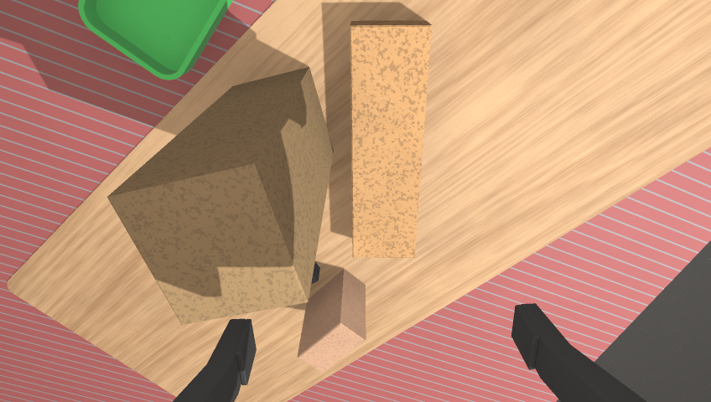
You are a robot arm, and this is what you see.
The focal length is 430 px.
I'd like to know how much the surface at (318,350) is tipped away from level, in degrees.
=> 0°
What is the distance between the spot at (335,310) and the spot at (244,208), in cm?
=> 17.6 centimetres
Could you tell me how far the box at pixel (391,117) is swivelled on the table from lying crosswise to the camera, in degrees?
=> 90°
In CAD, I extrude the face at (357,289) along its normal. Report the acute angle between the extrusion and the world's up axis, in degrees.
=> 90°
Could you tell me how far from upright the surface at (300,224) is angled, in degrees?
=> 0°
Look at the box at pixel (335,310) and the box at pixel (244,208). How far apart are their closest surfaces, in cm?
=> 9.5 centimetres
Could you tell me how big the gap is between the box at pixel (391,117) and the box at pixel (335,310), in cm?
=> 2.8 centimetres
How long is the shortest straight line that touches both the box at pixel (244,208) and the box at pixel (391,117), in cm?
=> 1.2 centimetres
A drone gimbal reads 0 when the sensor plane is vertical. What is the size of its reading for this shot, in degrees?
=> 62°
